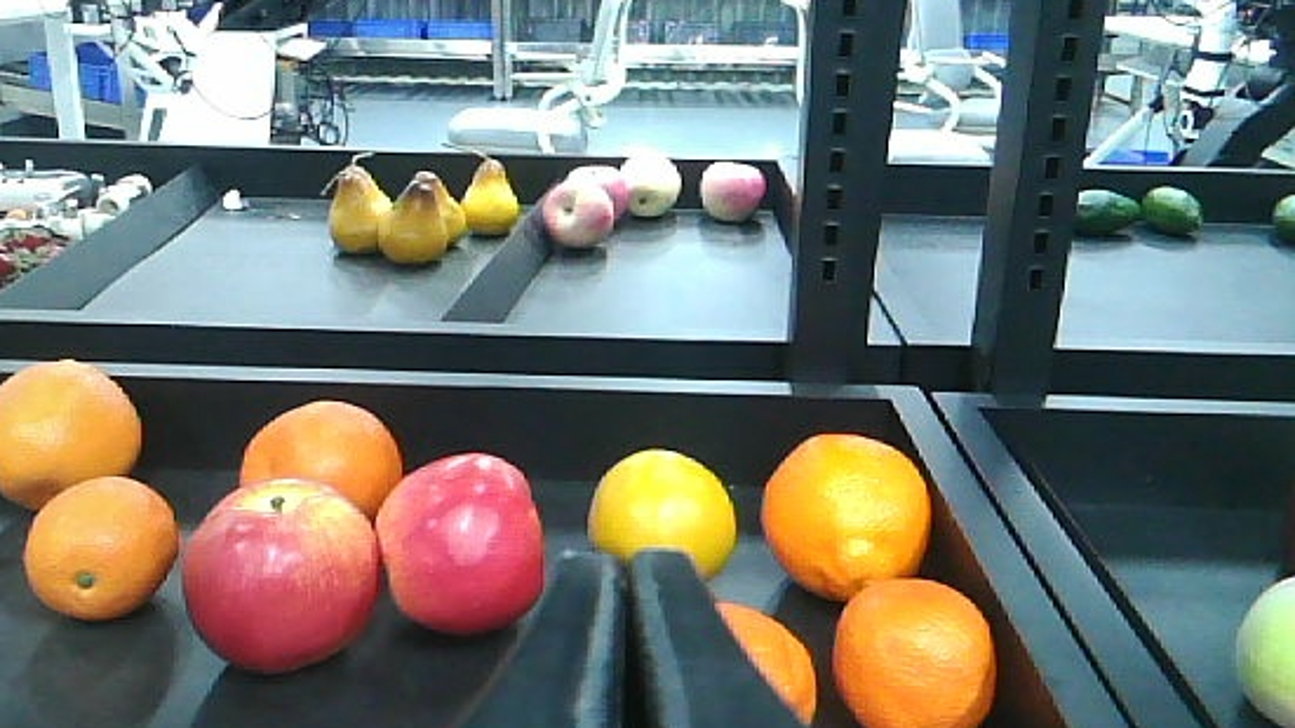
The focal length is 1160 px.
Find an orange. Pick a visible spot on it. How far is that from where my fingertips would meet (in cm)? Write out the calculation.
Where the fingertips would meet: pixel (617, 638), depth ≈ 12.0 cm
Orange: pixel (847, 513), depth ≈ 63.5 cm
Ahead = object depth − fingertip depth = 63.5 − 12.0 = 51.5 cm
Right of the fingertips ≈ 12.5 cm
Down from the fingertips ≈ 6.0 cm
Total distance = √(ahead² + right² + down²) = √(51.5² + 12.5² + 6.0²) = 53.3 cm
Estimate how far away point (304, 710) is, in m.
0.57
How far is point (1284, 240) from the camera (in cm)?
150.8
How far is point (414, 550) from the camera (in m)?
0.59
